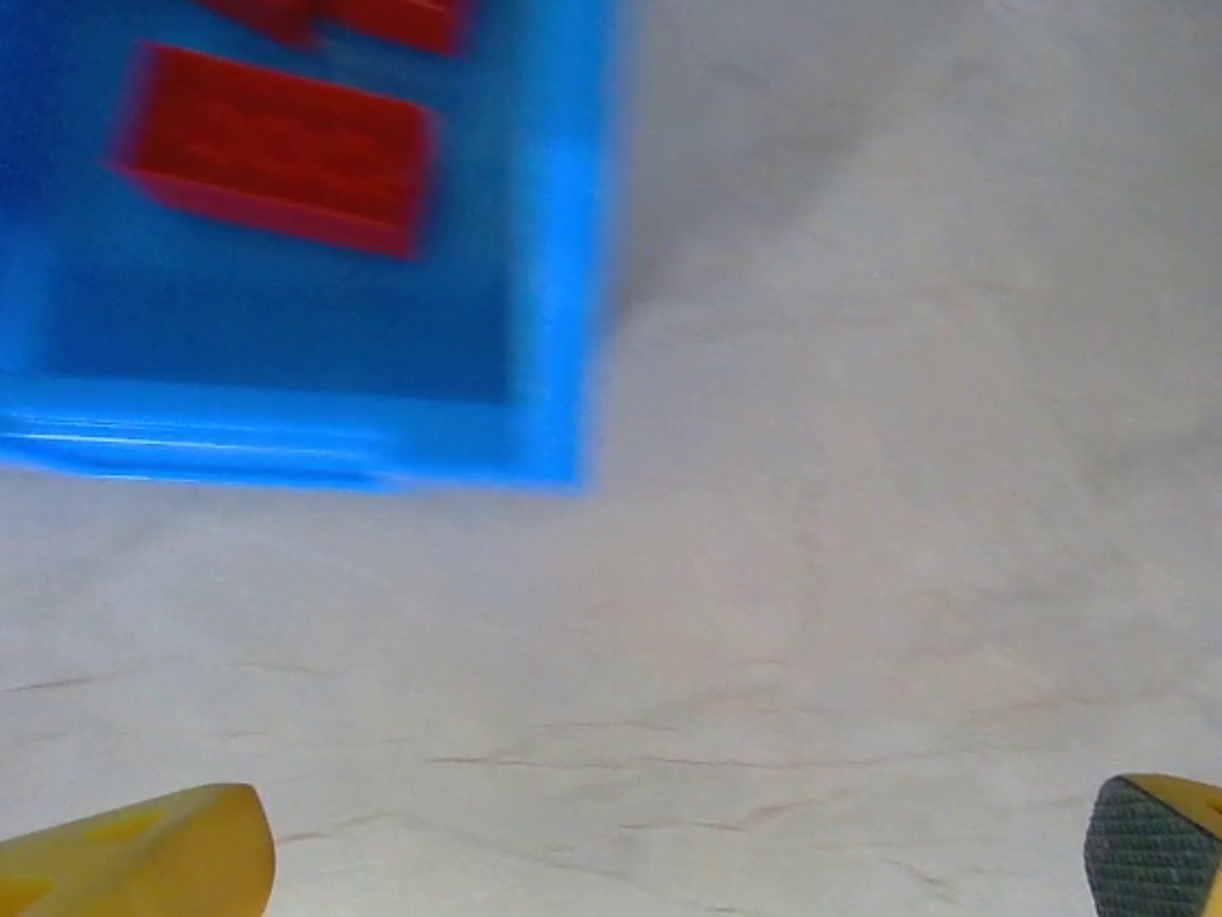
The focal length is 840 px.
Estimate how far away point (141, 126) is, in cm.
19.1
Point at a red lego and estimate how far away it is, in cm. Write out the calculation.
Position in the image: (238, 143)
Edge pixels: (259, 228), (294, 77)
Apparent size = sqrt((294 - 259)**2 + (228 - 77)**2) = 155 px
Real size ~ 3.7 cm
Distance = focal length * real size / apparent size = 840 * 3.7 / 155 = 20.1 cm
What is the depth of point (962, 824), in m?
0.220
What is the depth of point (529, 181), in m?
0.221
